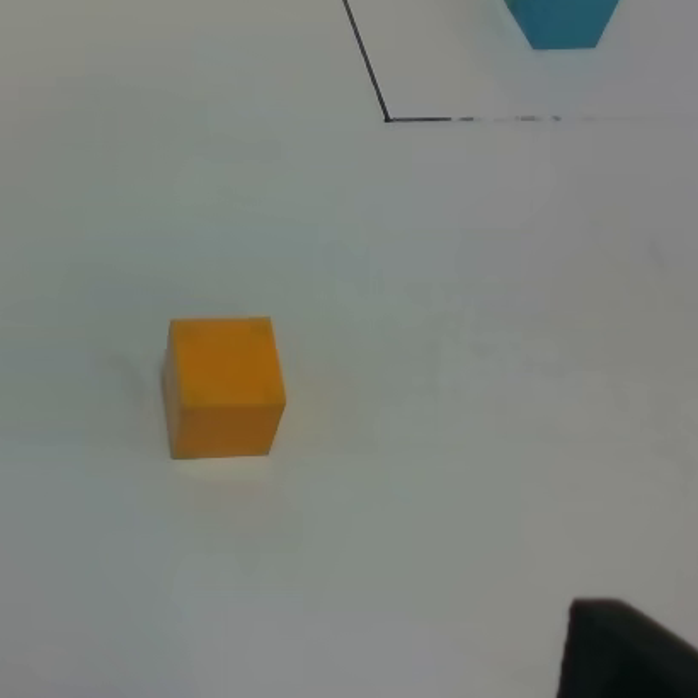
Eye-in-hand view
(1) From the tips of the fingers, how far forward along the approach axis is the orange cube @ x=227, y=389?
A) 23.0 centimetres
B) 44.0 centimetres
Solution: A
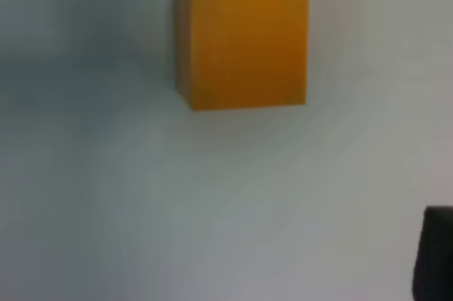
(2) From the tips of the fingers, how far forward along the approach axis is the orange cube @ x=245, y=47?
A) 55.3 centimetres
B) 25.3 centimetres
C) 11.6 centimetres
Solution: C
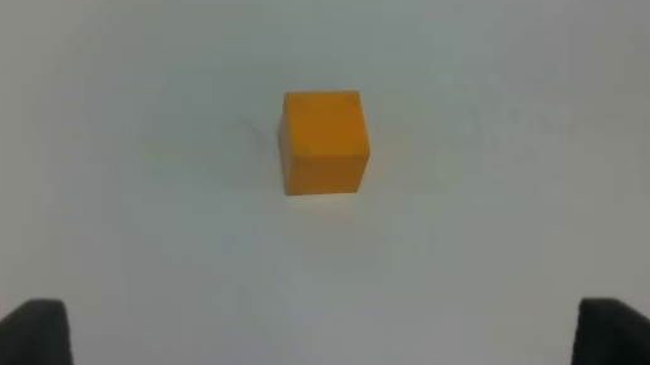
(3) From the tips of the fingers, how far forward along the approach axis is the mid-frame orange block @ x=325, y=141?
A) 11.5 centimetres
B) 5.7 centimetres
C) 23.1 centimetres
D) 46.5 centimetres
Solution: C
